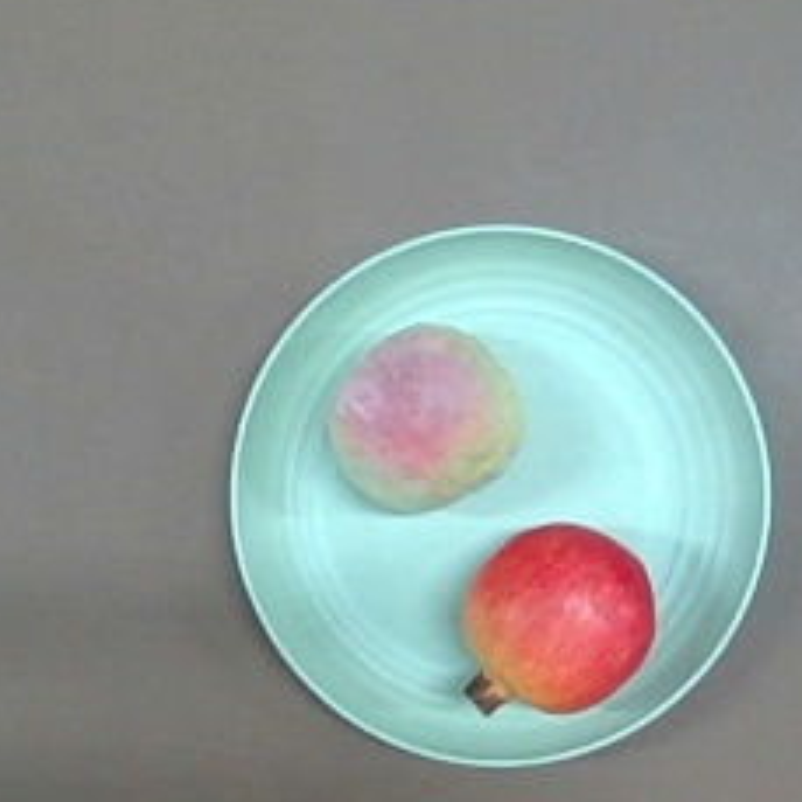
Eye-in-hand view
Q: If I add a logo on one half, which half makes it overlap the red fruit at pixel (x=558, y=611), left or right?
A: right
Q: A vertical partition drawn in the image halfway between the red fruit at pixel (x=558, y=611) and the pink-and-green peach-like fruit at pixel (x=429, y=418) splits the picture in two. Which part holds the red fruit at pixel (x=558, y=611): right or left?
A: right
Q: Which of the green plate at pixel (x=646, y=443) or the red fruit at pixel (x=558, y=611) would be the wrong answer to 'which is smaller in real life?'
A: the green plate
